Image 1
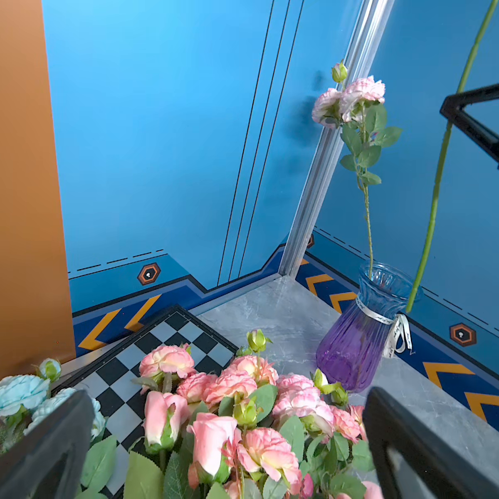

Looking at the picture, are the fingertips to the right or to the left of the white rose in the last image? Right
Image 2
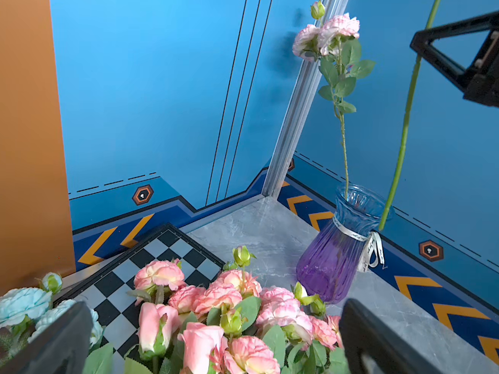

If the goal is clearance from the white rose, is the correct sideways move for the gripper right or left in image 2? Right
